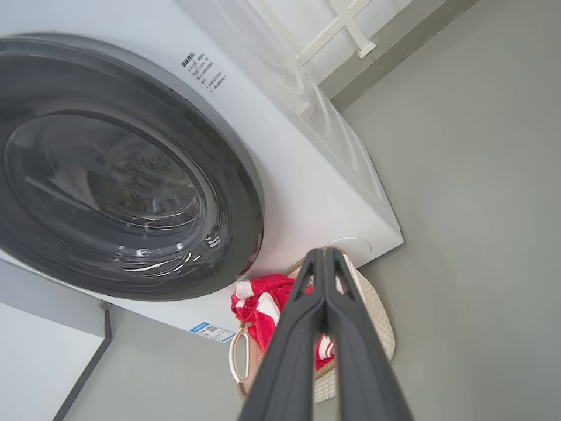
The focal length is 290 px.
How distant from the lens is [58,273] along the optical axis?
1.857 feet

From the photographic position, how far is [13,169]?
457 millimetres

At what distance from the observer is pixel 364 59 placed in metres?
1.034

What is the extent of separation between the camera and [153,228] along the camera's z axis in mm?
576

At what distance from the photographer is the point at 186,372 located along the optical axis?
920mm

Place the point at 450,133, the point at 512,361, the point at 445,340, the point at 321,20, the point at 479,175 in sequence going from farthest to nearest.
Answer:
the point at 321,20 > the point at 450,133 > the point at 479,175 > the point at 445,340 > the point at 512,361

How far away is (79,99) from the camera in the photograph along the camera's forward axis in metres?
0.348

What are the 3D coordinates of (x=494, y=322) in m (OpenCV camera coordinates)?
(0.304, 0.160, 0.374)

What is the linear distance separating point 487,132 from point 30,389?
202.4cm

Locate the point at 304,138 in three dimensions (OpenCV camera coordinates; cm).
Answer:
(3.5, -10.3, 40.8)

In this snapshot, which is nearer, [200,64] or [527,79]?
[200,64]

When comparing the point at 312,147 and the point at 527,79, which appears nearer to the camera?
the point at 312,147

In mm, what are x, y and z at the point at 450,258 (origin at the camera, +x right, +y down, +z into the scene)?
(298, 84, 475)

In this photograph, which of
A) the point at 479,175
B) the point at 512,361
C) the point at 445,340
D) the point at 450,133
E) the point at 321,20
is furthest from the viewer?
the point at 321,20

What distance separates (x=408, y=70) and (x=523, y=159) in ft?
1.924

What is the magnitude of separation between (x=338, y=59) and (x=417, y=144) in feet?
2.070

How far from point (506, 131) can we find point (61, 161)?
782mm

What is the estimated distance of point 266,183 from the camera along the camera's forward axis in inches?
18.03

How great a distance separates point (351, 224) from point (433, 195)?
0.695 feet

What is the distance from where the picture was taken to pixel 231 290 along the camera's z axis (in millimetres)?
646

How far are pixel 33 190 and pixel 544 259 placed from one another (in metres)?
0.796

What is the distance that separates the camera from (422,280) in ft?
1.621

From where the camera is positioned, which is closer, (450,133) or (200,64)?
(200,64)
